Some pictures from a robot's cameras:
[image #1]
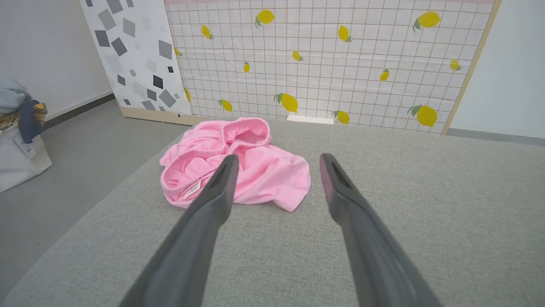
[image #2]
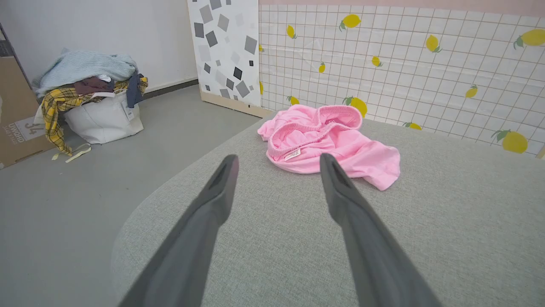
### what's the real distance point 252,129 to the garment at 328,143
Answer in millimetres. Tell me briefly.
Around 206 mm.

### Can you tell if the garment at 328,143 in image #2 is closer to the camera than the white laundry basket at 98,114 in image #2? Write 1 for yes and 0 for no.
1

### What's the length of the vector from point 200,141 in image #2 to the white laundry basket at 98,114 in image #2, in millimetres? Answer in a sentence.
It comes to 525 mm.

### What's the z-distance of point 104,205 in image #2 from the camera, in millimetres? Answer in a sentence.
The depth is 757 mm.

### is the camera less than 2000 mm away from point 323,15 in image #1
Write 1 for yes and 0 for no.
1

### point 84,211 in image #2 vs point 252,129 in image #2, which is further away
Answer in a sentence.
Point 84,211 in image #2 is further.

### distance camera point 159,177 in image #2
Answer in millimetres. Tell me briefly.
Depth: 889 mm.

